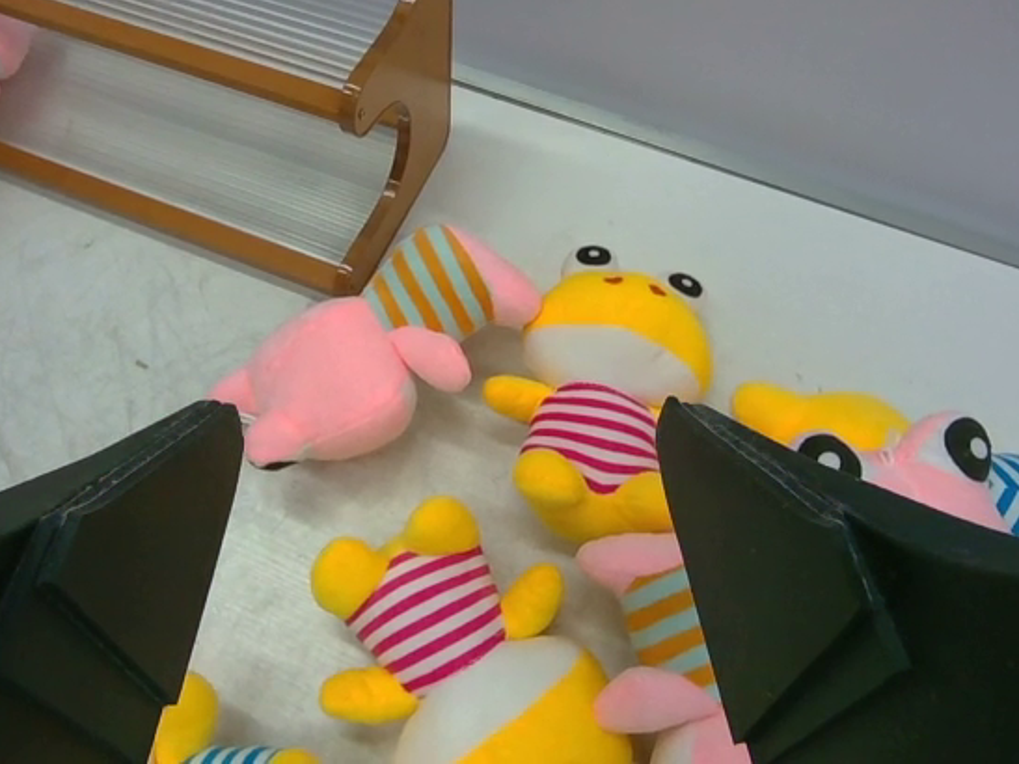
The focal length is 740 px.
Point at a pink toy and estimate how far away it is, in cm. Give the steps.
Position in the image: (326, 390)
Endpoints: (339, 299), (415, 406)
Size in pixels = sqrt((415 - 339)**2 + (406 - 299)**2) = 131 px
Physical size ~ 8.0 cm
Distance from the camera = focal length * physical size / size in pixels = 740 * 8.0 / 131 = 45.2 cm
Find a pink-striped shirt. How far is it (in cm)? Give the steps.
Position in the image: (429, 619)
Endpoints: (368, 651), (490, 574)
Size in pixels = sqrt((490 - 368)**2 + (651 - 574)**2) = 144 px
Physical size ~ 7.4 cm
Distance from the camera = focal length * physical size / size in pixels = 740 * 7.4 / 144 = 38.0 cm
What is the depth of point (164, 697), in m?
0.11
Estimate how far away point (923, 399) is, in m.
0.51
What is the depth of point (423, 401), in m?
0.51
